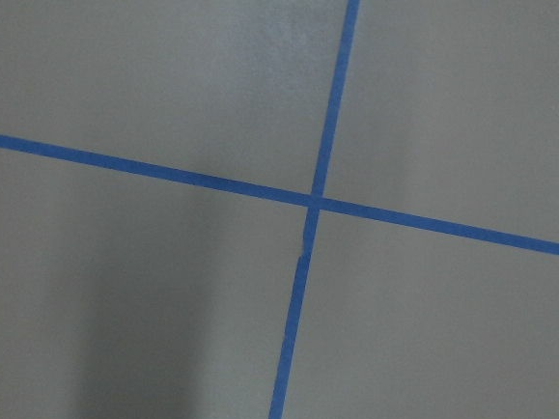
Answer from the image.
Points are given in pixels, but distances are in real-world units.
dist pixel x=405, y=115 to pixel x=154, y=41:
0.215 m
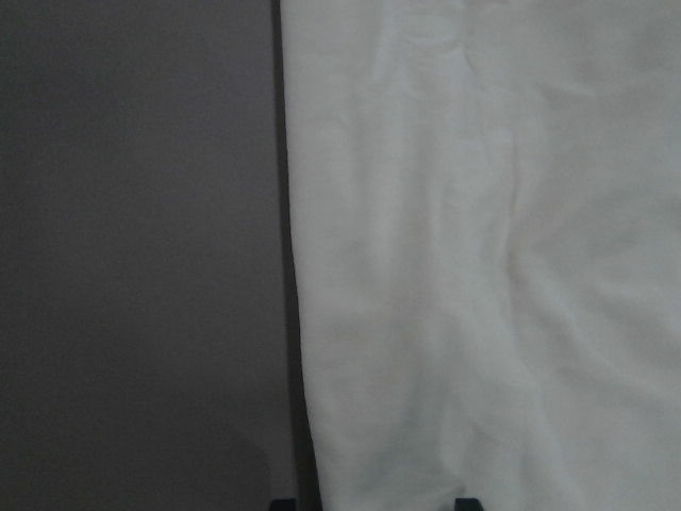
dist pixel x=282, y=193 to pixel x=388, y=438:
0.085 m
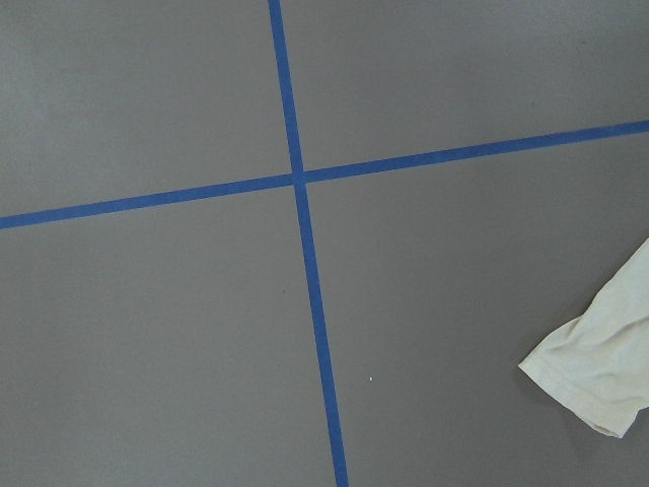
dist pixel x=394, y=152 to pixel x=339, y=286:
0.123 m
